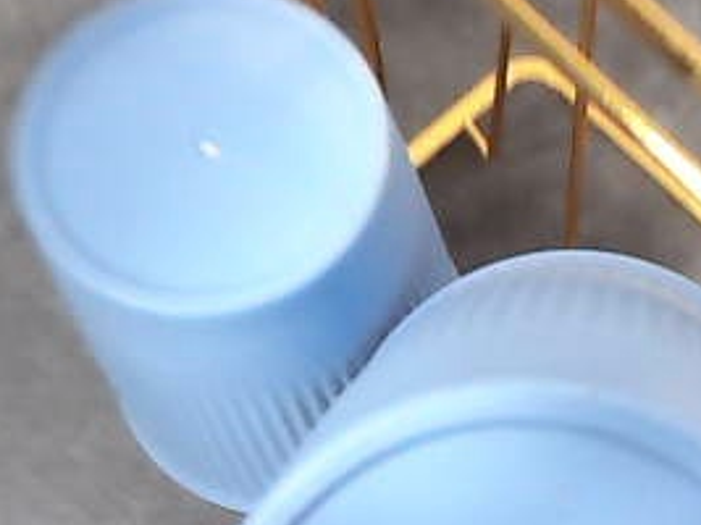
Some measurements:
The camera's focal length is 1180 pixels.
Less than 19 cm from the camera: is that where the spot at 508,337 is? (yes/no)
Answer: Yes.
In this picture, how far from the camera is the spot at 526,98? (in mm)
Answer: 343 mm.
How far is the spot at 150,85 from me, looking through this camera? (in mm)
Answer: 195 mm.
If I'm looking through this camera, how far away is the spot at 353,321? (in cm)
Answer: 20 cm.
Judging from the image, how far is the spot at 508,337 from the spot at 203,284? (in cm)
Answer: 9 cm.
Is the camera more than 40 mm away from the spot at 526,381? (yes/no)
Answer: Yes.
